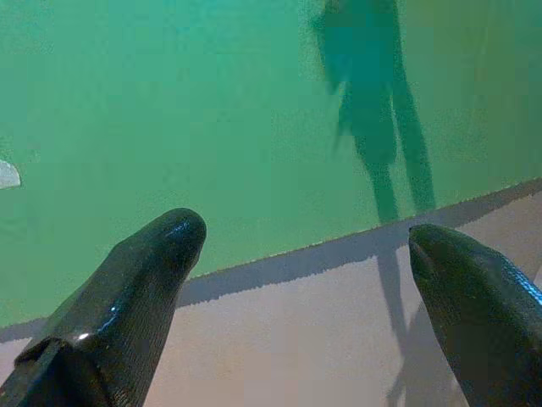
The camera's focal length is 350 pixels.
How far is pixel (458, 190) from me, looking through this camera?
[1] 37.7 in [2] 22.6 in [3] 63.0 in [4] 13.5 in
[4]
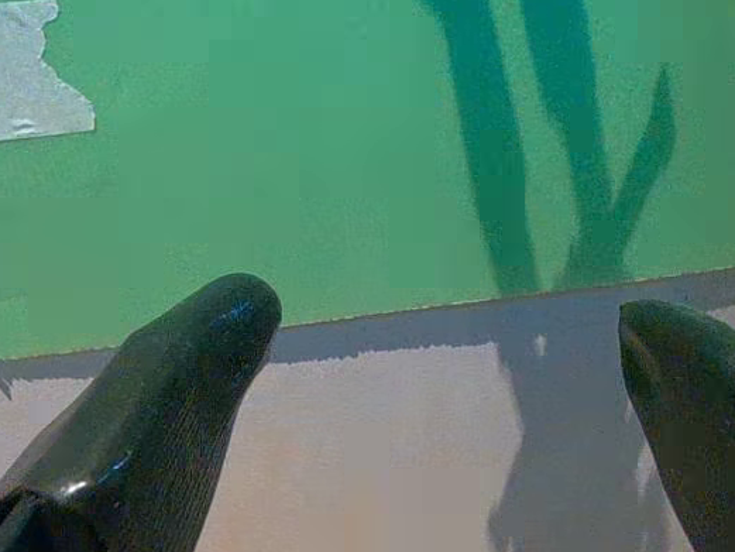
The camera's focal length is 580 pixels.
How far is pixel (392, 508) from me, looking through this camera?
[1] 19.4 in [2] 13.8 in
[2]
